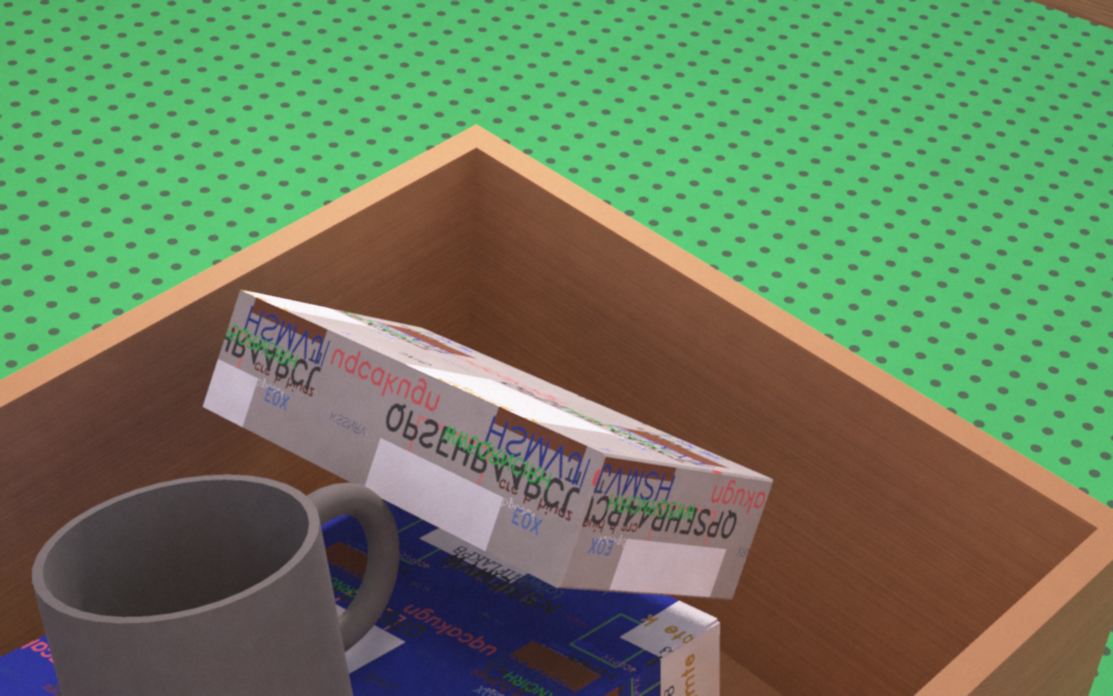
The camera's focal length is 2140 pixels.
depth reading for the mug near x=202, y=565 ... 650 millimetres
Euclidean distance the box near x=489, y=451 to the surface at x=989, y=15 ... 705 millimetres
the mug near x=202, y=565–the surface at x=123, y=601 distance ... 26 millimetres
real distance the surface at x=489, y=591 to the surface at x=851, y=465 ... 134 millimetres
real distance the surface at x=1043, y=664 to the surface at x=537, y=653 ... 159 millimetres
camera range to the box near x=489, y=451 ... 632 millimetres
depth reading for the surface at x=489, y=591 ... 727 millimetres
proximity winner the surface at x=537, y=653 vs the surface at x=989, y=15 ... the surface at x=537, y=653
